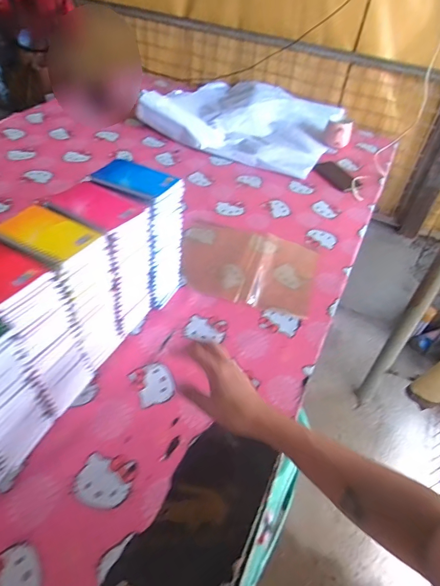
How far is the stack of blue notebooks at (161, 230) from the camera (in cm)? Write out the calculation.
Edge pixels: (115, 159), (179, 288)
True size ≈ 27.4 cm
Size in pixels = √((179 - 115)² + (288 - 159)²) = 144 px
Focal length ≈ 410 px
Distance = focal length · true size / size in pixels = 410 · 27.4 / 144 = 78.0 cm
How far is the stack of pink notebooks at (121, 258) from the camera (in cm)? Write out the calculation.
Edge pixels: (58, 193), (138, 327)
True size ≈ 26.9 cm
Size in pixels = √((138 - 58)² + (327 - 193)²) = 156 px
Distance = focal length · true size / size in pixels = 410 · 26.9 / 156 = 70.7 cm
